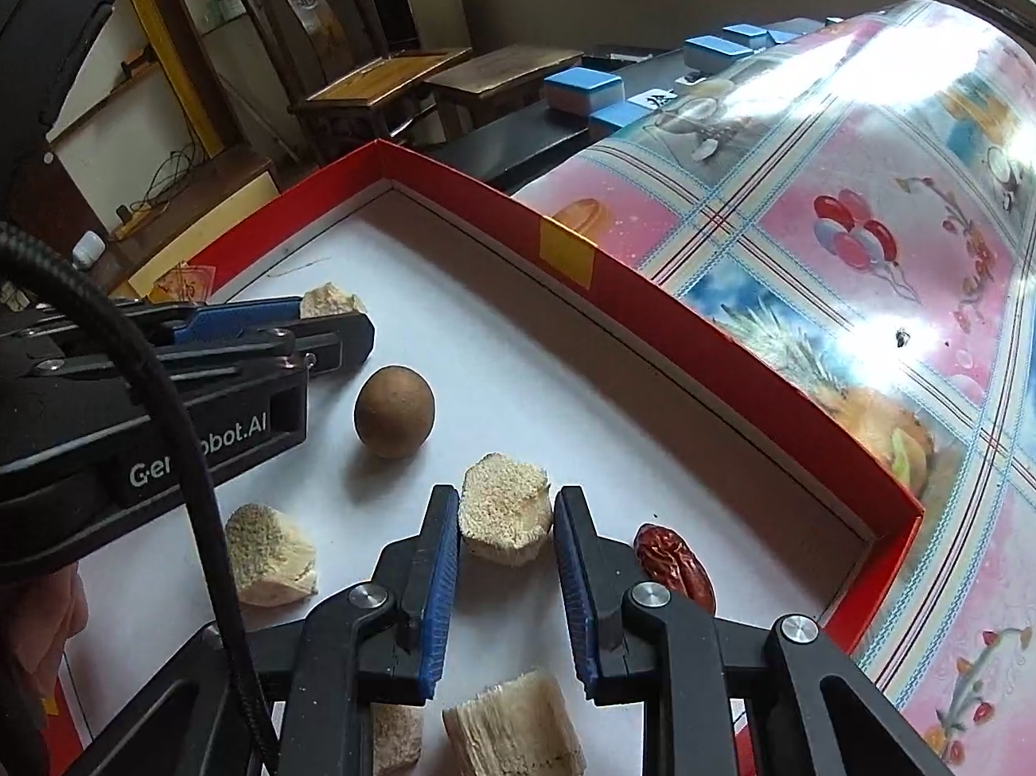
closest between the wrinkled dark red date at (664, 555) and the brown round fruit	wrinkled dark red date
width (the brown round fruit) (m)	0.025
